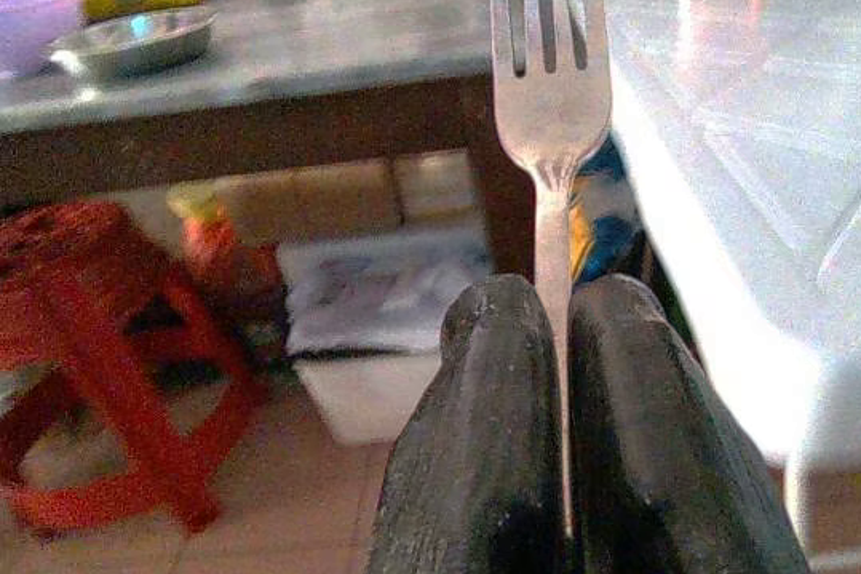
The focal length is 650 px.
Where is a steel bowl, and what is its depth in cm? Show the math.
Pixel: (179, 45)
Edge pixels: (54, 61), (211, 30)
Size in pixels = sqrt((211 - 54)^2 + (61 - 30)^2) = 160 px
True size ≈ 14.4 cm
Distance = focal length * true size / size in pixels = 650 * 14.4 / 160 = 58.5 cm
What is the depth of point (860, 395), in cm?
20.6
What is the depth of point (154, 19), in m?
0.67
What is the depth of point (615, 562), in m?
0.06
